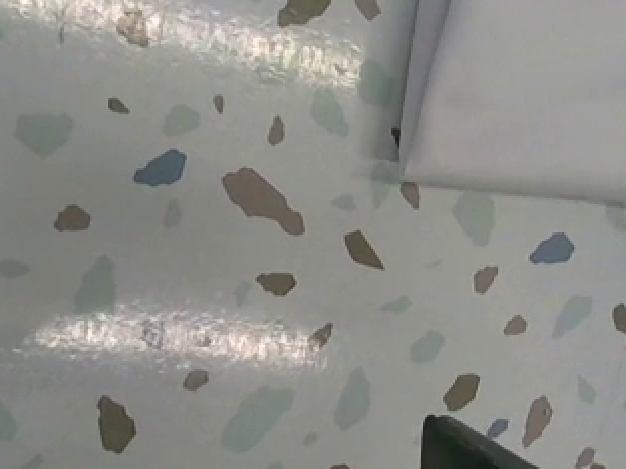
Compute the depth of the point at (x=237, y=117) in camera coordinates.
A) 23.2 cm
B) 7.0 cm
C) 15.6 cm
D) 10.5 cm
A)
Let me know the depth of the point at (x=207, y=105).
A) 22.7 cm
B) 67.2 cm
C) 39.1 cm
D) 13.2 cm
A)
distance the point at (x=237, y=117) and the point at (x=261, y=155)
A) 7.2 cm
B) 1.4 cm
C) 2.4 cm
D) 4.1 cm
B)
